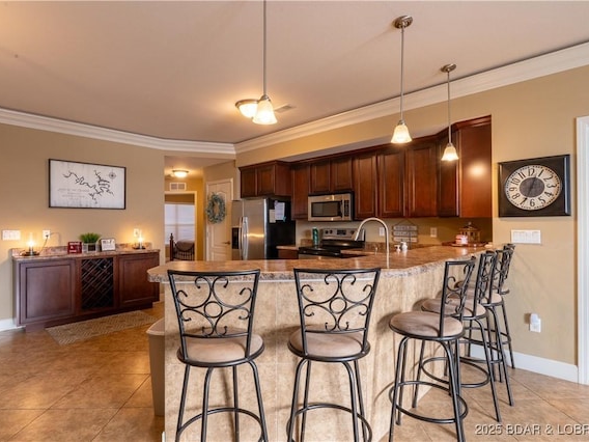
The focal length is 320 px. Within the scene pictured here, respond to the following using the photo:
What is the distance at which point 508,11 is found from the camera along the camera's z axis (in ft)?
6.95

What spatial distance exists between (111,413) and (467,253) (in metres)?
2.83

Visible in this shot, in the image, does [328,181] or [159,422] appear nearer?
[159,422]

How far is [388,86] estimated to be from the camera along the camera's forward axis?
10.6 ft

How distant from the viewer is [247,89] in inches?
130

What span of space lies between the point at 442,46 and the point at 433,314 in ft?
6.64

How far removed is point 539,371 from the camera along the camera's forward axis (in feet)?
8.95

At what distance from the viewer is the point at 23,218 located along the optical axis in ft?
13.2

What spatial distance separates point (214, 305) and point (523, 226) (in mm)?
2656

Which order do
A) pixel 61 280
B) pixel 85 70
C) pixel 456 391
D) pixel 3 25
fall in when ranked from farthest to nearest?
1. pixel 61 280
2. pixel 85 70
3. pixel 3 25
4. pixel 456 391

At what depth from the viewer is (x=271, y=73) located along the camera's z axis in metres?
2.92

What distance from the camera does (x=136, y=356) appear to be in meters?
3.09

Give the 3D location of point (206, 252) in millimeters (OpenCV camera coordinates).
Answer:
(-1687, 609, 6206)

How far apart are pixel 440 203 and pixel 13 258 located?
4.99 metres

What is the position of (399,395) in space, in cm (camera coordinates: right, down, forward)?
(69, 115, 213)

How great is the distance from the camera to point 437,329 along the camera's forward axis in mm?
1747

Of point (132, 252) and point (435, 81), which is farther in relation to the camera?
point (132, 252)

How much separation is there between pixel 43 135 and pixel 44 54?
6.71 feet

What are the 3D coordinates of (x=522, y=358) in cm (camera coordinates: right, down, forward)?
(198, 119, 283)

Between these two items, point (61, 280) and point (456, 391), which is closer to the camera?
point (456, 391)

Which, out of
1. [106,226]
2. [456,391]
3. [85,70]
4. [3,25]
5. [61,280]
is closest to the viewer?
[456,391]

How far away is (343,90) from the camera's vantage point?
3335mm

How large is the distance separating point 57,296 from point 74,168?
5.62 ft
